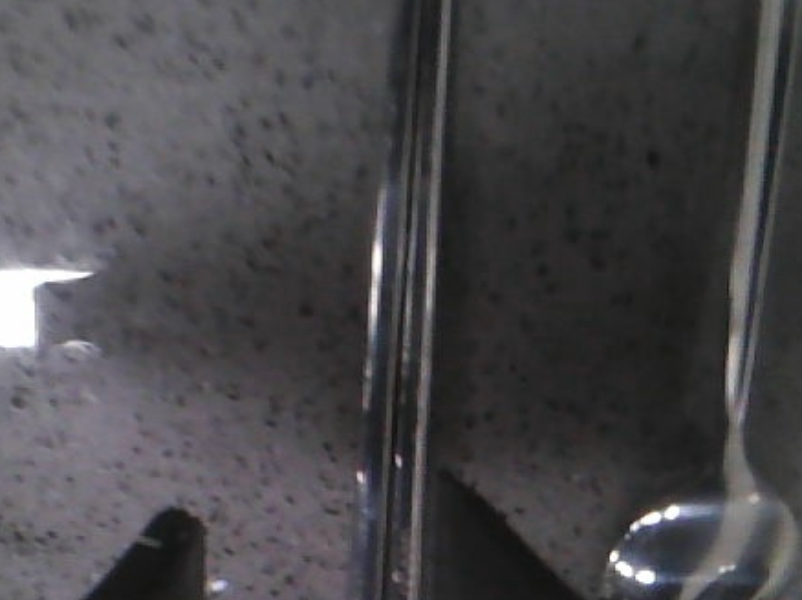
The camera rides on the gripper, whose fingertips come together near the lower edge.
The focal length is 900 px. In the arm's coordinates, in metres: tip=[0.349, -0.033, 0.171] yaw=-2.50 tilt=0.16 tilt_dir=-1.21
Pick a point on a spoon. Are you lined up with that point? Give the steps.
Spoon: at (702, 564)
Where the gripper would land: (313, 431)
Gap right in the picture ≈ 0.077 m
Gap up in the picture ≈ -0.032 m
Picture right, in the arm's axes = (cos(yaw), sin(yaw)) = (cos(-2.50), sin(-2.50)) = (-0.801, -0.598)
Picture up, in the arm's axes = (-sin(yaw), cos(yaw)) = (0.598, -0.801)
Move = gap right × picture right + gap up × picture up = 0.077 × (-0.801, -0.598) + (-0.032) × (0.598, -0.801) = (-0.081, -0.020) m
Goal = tip + move = (0.349, -0.033) + (-0.081, -0.020) = (0.268, -0.053) m
Distance to move = √((-0.081)² + (-0.020)²) = 0.083 m
Lined up (within 0.02 m)? 0.083 ≥ 0.02, so no
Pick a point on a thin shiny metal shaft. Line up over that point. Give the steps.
Thin shiny metal shaft: at (396, 392)
Where the gripper would land: (313, 431)
Gap right in the picture ≈ 0.016 m
Gap up in the picture ≈ 0.007 m
Picture right, in the arm's axes = (cos(yaw), sin(yaw)) = (cos(-2.50), sin(-2.50)) = (-0.801, -0.598)
Picture up, in the arm's axes = (-sin(yaw), cos(yaw)) = (0.598, -0.801)
Move = gap right × picture right + gap up × picture up = 0.016 × (-0.801, -0.598) + 0.007 × (0.598, -0.801) = (-0.009, -0.015) m
Goal = tip + move = (0.349, -0.033) + (-0.009, -0.015) = (0.340, -0.048) m
Distance to move = √((-0.009)² + (-0.015)²) = 0.017 m
Lined up already (within 0.02 m)? 0.017 < 0.02, so yes
